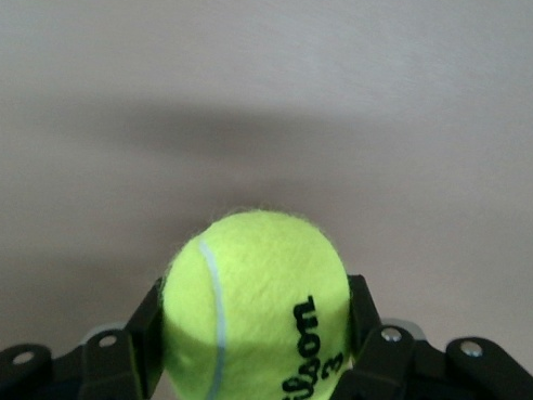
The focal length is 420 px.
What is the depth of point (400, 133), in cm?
29.7
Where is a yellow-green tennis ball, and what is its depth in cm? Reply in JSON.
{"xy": [256, 296], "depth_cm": 12.0}
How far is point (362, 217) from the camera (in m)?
0.31
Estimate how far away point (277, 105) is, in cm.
29.5
